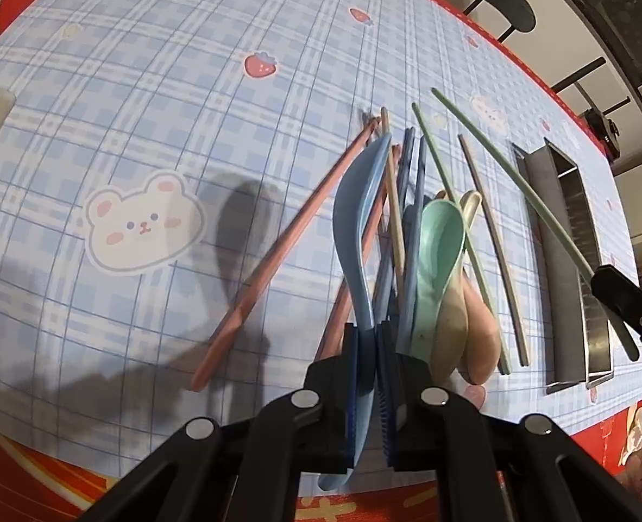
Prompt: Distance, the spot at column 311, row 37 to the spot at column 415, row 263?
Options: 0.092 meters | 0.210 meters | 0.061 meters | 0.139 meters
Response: 0.210 meters

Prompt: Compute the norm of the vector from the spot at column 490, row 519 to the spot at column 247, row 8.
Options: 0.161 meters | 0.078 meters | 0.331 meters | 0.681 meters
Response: 0.331 meters

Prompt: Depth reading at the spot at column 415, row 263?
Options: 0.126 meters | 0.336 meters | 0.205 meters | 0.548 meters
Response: 0.205 meters

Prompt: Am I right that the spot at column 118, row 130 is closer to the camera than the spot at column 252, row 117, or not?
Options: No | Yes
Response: Yes

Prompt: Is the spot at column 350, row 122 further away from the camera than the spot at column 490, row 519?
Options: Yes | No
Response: Yes

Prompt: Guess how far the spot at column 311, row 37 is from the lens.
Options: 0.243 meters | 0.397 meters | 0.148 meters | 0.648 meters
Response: 0.243 meters

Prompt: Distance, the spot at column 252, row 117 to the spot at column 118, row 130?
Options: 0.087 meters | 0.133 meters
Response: 0.087 meters

